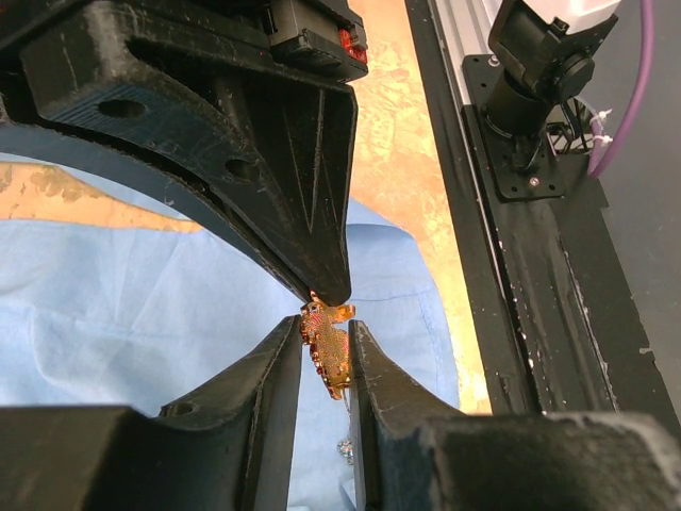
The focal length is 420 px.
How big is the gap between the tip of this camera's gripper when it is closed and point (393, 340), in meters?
0.219

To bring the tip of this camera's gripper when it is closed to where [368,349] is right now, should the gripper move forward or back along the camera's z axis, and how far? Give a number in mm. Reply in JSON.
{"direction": "back", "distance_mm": 38}

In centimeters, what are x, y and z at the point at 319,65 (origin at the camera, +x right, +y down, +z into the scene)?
(-0.8, -5.7, 12.2)

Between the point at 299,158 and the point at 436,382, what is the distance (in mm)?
263

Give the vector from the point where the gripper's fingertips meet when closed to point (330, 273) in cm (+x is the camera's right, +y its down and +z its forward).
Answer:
(0.2, -1.9, 0.5)

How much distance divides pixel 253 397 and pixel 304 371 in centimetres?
27.1

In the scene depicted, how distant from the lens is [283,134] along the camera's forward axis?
5.32 inches

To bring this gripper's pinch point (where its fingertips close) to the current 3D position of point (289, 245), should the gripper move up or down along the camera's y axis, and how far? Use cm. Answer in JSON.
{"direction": "up", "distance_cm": 2.9}

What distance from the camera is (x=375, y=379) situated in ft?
0.294

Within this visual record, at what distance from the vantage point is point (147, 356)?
33.8cm

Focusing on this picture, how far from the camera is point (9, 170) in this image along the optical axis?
1.341 ft

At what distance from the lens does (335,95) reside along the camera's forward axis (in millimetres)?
144

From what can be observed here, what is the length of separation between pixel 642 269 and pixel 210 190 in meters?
0.424

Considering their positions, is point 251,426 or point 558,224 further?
point 558,224

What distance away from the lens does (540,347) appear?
0.363m

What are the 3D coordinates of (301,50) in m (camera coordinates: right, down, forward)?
(-0.012, -0.055, 0.108)

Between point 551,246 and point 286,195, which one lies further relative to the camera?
point 551,246

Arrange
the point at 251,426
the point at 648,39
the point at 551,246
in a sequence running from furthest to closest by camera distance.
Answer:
the point at 551,246 > the point at 648,39 > the point at 251,426

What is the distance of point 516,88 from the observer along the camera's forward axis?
0.394 meters

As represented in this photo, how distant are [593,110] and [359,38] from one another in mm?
451

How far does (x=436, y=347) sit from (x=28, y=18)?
1.102 feet

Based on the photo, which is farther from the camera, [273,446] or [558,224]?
[558,224]

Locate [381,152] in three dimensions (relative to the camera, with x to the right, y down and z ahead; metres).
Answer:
(0.036, -0.113, 0.443)

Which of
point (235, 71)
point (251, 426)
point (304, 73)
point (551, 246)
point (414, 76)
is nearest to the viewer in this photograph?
point (251, 426)

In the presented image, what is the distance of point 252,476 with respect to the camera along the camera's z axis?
75 millimetres

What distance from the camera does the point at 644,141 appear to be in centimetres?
45.6

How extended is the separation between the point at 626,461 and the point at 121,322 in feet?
1.261
